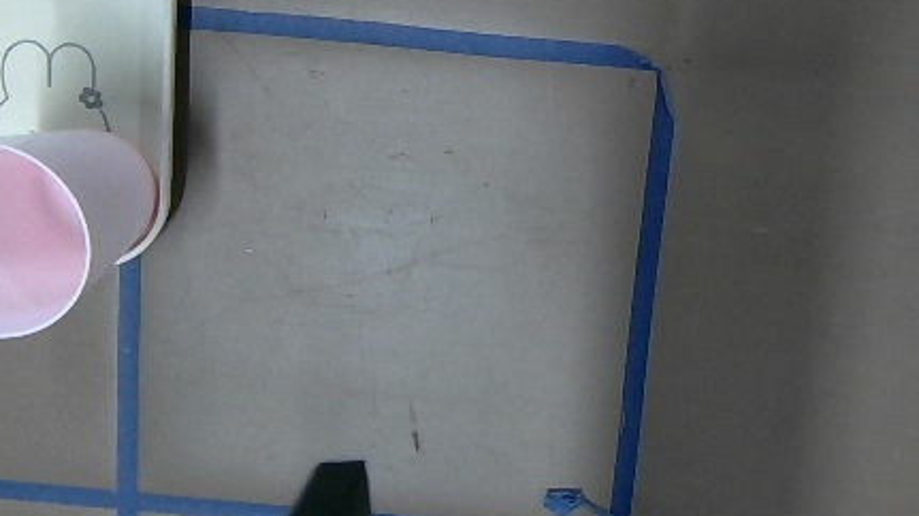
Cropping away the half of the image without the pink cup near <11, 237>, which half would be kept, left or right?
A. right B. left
B
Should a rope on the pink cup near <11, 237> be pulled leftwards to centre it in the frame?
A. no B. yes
A
